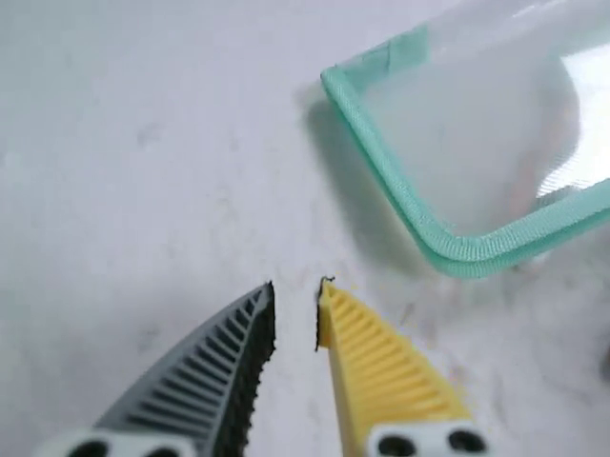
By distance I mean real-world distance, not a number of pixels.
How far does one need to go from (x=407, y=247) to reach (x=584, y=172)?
0.097 m

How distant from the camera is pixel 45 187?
10.51 inches

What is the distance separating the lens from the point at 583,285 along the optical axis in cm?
19.8

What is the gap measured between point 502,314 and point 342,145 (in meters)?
0.122

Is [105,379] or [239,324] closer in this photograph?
[239,324]

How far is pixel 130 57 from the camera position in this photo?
0.303 m

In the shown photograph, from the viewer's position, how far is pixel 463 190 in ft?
0.736

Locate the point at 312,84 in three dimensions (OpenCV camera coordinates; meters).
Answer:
(0.004, -0.093, 0.270)

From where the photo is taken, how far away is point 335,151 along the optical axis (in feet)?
0.808

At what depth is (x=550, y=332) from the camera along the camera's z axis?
0.627 feet

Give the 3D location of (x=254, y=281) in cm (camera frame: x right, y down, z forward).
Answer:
(-2.6, 2.6, 22.1)

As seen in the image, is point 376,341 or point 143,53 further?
point 143,53

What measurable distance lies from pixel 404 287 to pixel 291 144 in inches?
4.20

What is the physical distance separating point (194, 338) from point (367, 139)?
5.70 inches

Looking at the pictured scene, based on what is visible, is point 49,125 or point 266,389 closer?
point 266,389

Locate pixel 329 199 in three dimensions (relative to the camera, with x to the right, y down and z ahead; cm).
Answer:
(1.3, -1.8, 23.4)

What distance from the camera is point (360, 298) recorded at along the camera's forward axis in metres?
0.209

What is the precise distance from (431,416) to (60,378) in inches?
7.93

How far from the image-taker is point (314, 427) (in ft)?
0.620

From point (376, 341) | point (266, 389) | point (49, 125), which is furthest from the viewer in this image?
point (49, 125)

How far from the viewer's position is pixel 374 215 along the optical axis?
22.6 cm

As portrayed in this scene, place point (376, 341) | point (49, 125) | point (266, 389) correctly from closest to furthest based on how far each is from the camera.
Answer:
point (376, 341) → point (266, 389) → point (49, 125)

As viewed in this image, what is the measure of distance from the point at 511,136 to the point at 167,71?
221mm
